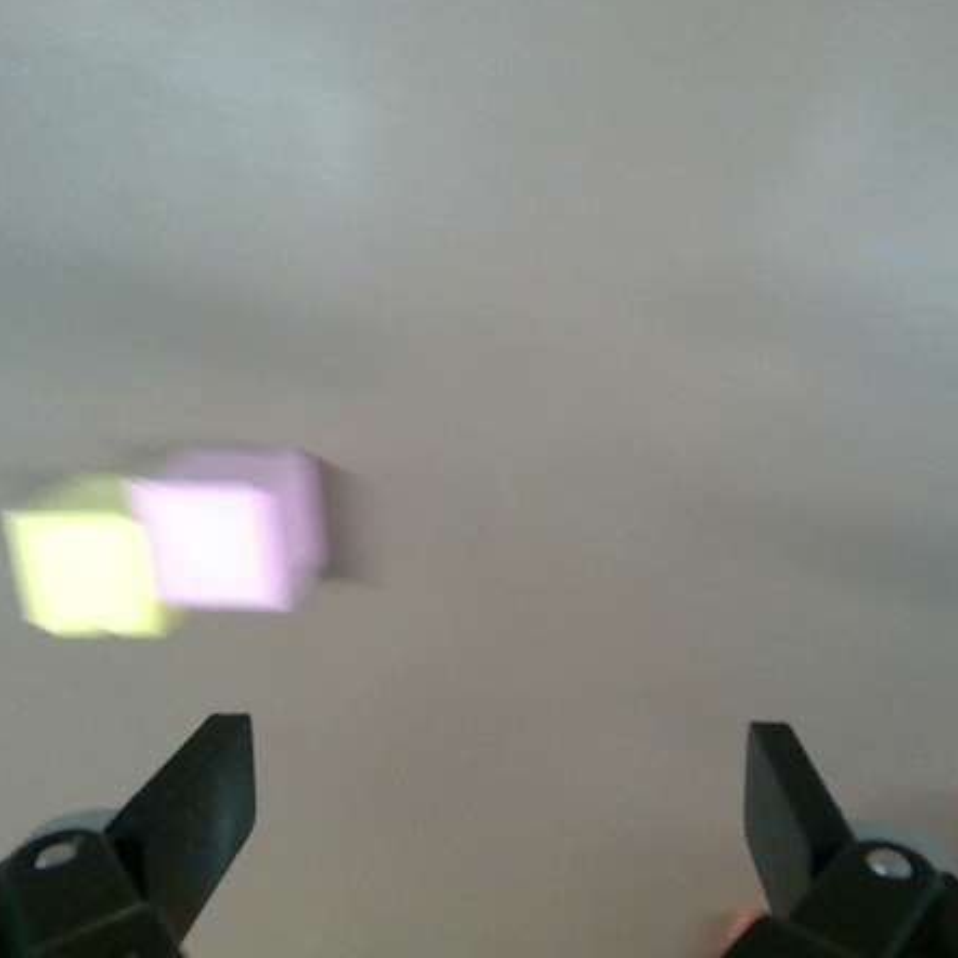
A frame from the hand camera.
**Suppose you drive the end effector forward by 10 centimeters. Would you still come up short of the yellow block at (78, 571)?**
yep

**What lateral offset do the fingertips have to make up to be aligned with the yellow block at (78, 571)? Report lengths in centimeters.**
That's 21.4 centimeters to the left.

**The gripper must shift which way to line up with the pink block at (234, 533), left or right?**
The answer is left.

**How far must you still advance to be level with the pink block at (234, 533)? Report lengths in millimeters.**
223 millimeters or so.

